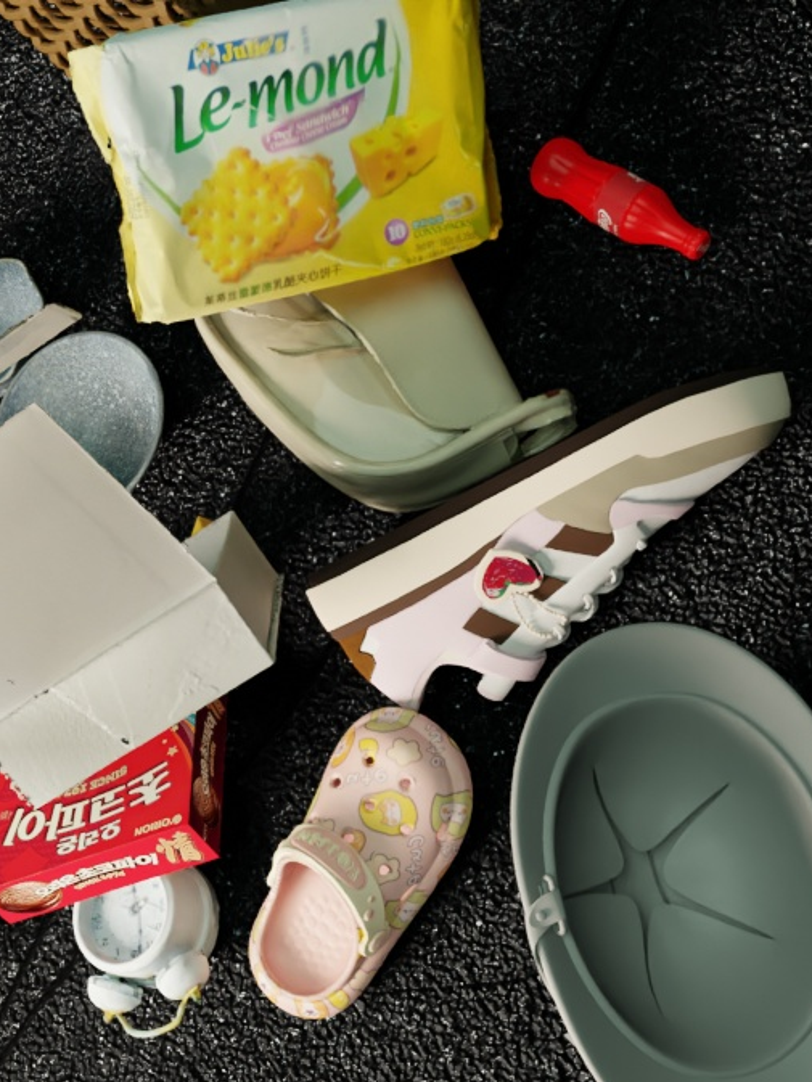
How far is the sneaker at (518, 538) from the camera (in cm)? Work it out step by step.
Edge pixels: (329, 635), (788, 386)
True span across the view ≈ 29.7 cm
Span in pixels = √((788 − 329)² + (635 − 386)²) = 522 px
Focal length ≈ 1480 px
Depth = focal length × true span / span in pixels = 1480 × 29.7 / 522 = 84.2 cm
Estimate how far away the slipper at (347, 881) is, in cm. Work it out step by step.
Edge pixels: (437, 725), (274, 1005)
True span across the view ≈ 18.8 cm
Span in pixels = √((437 − 274)² + (1005 − 725)²) = 324 px
Depth = focal length × true span / span in pixels = 1480 × 18.8 / 324 = 85.9 cm
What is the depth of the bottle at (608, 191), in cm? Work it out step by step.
Edge pixels: (535, 155), (705, 249)
True span across the view ≈ 11.8 cm
Span in pixels = √((705 − 535)² + (249 − 155)²) = 194 px
Depth = focal length × true span / span in pixels = 1480 × 11.8 / 194 = 90.0 cm
